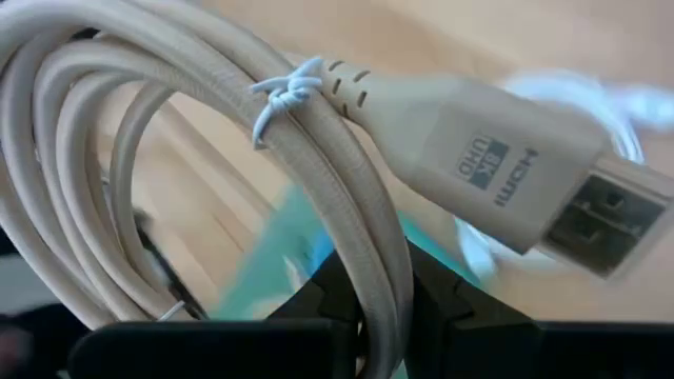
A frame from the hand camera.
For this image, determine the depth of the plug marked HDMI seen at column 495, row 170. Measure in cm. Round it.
6
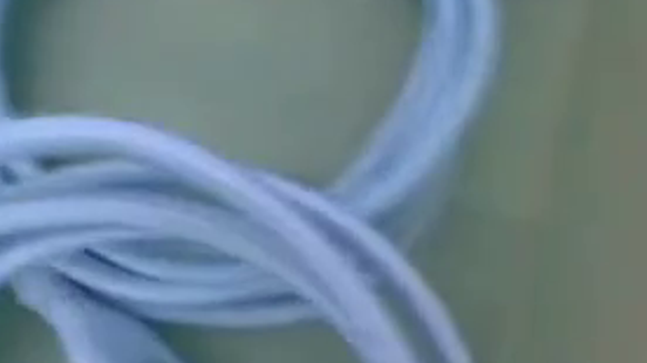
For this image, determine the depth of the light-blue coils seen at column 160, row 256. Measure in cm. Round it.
17
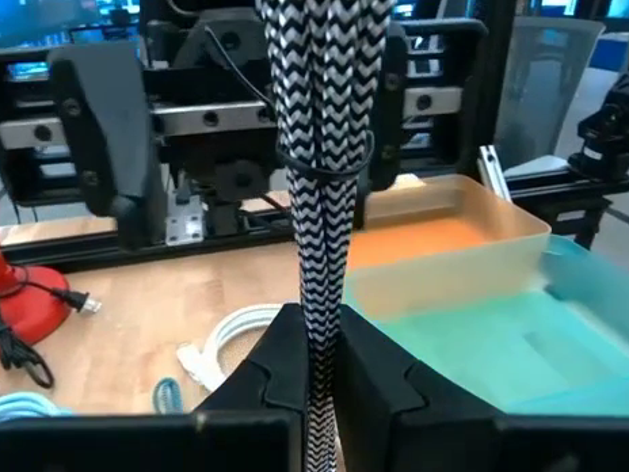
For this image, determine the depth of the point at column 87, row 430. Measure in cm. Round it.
3
